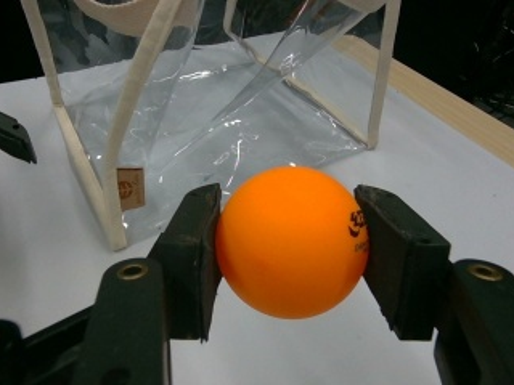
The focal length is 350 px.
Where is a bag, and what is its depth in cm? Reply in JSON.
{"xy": [206, 93], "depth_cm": 39.3}
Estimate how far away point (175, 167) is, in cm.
30.8
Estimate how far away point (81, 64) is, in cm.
40.4
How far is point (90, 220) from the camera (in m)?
0.264
